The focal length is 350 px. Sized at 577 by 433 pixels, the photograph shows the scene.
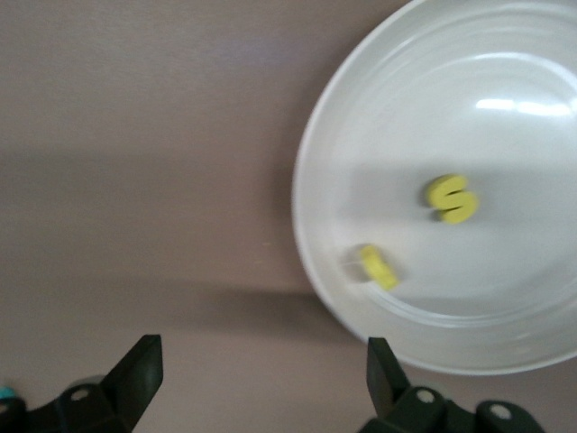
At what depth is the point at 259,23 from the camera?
0.568ft

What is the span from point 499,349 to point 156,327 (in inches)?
8.28

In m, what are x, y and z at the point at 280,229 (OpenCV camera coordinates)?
(-0.006, 0.007, 0.203)

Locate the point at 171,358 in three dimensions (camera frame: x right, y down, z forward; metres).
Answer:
(-0.080, 0.095, 0.234)

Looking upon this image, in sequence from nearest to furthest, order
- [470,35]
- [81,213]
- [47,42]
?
[470,35] → [47,42] → [81,213]

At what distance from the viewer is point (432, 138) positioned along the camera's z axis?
17.8 centimetres

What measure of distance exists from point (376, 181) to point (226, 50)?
0.338 feet

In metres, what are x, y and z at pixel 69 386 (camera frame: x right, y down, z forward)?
(-0.158, 0.120, 0.247)

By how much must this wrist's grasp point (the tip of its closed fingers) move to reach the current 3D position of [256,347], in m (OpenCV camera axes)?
(-0.012, 0.025, 0.063)

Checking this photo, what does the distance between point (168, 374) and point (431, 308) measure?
178 millimetres

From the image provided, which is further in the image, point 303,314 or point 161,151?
point 303,314

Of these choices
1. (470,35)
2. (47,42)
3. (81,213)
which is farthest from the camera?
(81,213)

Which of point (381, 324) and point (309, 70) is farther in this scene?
point (381, 324)

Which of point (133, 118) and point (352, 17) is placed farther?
point (133, 118)

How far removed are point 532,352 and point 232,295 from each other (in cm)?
17.6

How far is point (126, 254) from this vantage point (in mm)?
214

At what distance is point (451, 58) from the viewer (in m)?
0.165

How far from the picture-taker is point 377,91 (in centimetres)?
16.9

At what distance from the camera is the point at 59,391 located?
25.0 centimetres

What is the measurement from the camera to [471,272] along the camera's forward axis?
0.649ft

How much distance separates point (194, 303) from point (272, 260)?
2.33 inches

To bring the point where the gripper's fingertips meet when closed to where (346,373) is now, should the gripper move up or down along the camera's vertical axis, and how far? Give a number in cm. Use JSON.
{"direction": "down", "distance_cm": 4.2}

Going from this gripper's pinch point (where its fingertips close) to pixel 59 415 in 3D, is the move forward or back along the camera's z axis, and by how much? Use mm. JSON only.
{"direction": "back", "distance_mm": 66}

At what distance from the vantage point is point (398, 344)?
20.0cm

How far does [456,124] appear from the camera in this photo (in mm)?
175

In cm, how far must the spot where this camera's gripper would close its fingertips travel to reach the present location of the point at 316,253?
5.3

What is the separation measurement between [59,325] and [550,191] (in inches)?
12.18
